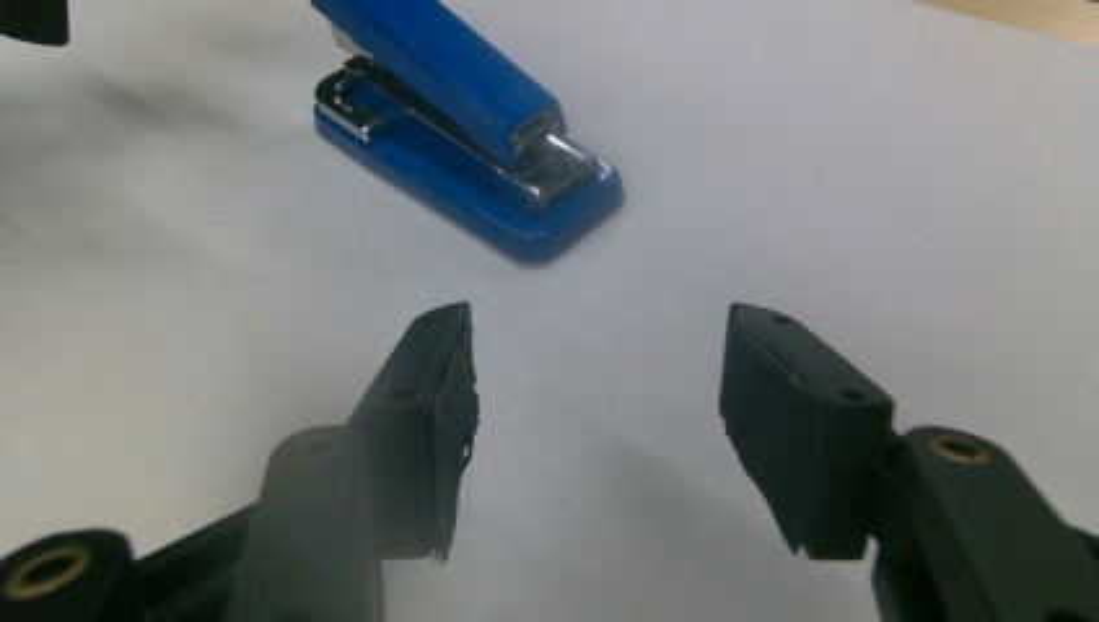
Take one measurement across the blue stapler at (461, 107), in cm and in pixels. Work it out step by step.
Actual size ≈ 5.5 cm
Endpoints: (407, 188), (498, 53)
Size in the image = √((498 - 407)² + (188 - 53)²) = 163 px
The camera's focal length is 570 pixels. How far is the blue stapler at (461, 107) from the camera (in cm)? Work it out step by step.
Depth = focal length × actual size / size in the image = 570 × 5.5 / 163 = 19.2 cm
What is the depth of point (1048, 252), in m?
0.170
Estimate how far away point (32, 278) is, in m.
0.192
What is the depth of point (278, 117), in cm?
24.4
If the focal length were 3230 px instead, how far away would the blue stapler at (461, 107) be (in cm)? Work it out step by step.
Depth = focal length × actual size / size in the image = 3230 × 5.5 / 163 = 109.0 cm
